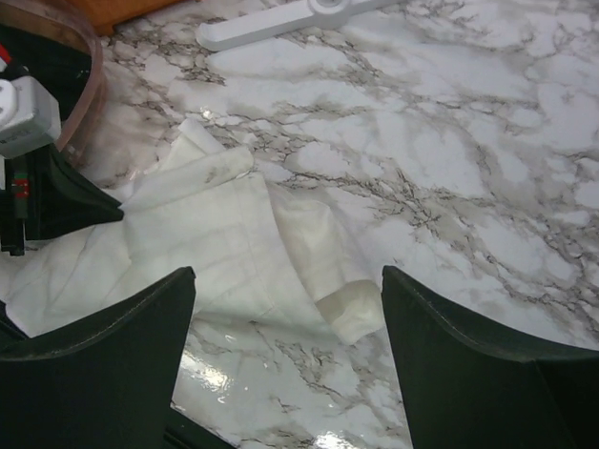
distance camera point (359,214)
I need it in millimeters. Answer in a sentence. The estimated depth of point (359,214) from the camera is 447mm.
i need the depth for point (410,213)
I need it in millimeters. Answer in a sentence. The photo places point (410,213) at a depth of 443mm.
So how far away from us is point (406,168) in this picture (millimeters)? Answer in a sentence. Along the camera's viewing axis, point (406,168) is 458mm out.
